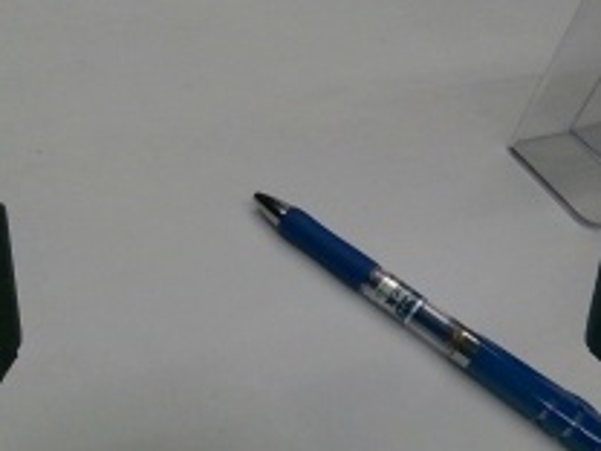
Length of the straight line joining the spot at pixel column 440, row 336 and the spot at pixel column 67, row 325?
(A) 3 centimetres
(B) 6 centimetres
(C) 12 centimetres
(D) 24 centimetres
(C) 12 centimetres
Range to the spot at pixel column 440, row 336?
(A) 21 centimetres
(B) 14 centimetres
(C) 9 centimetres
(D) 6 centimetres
(A) 21 centimetres
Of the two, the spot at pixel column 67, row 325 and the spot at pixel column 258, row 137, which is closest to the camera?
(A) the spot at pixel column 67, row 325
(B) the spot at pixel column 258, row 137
(A) the spot at pixel column 67, row 325
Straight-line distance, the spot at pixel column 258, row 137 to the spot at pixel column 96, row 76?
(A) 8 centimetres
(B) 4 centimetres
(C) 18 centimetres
(A) 8 centimetres
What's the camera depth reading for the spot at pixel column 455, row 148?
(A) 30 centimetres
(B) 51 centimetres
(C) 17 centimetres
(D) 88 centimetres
(A) 30 centimetres
